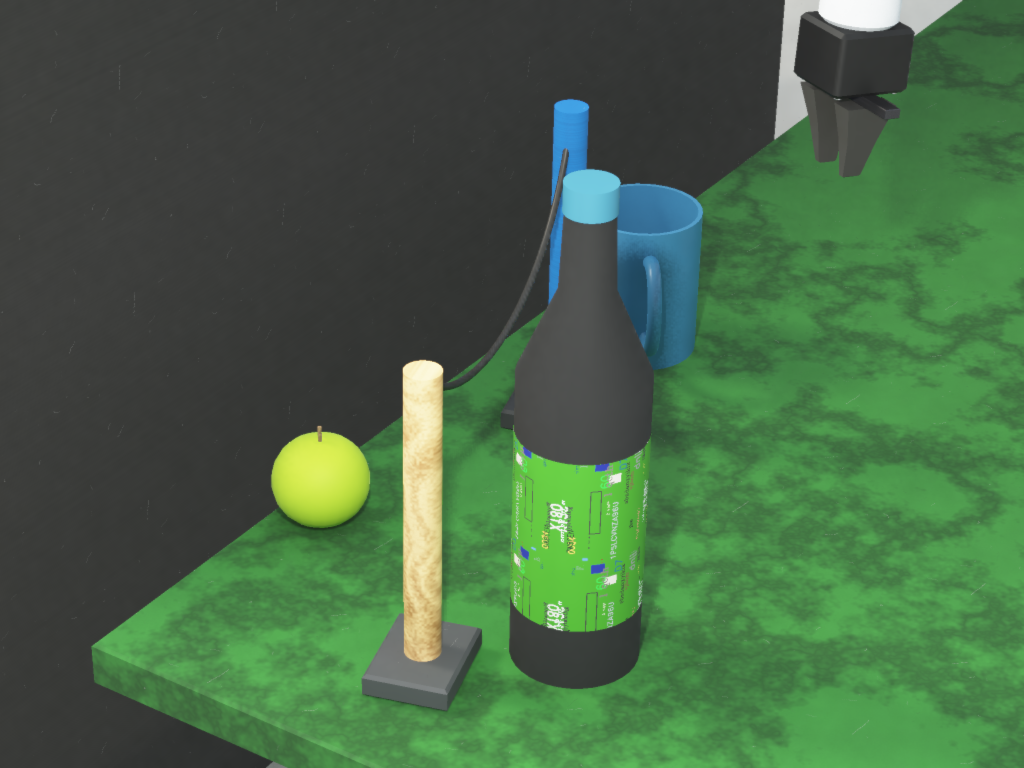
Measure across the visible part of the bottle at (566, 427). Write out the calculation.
Actual span ~ 7.4 cm
Endpoints: (514, 426), (650, 431)
Span in the image = sqrt((650 - 514)**2 + (431 - 426)**2) = 136 px
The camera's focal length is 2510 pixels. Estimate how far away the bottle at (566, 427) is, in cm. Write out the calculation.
Distance from the camera = focal length * actual span / span in the image = 2510 * 7.4 / 136 = 136.6 cm
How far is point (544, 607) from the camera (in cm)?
140.7
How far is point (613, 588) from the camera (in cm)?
140.1
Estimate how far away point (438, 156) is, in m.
2.283
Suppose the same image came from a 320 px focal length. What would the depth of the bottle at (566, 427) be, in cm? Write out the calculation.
Distance from the camera = focal length * actual span / span in the image = 320 * 7.4 / 136 = 17.4 cm
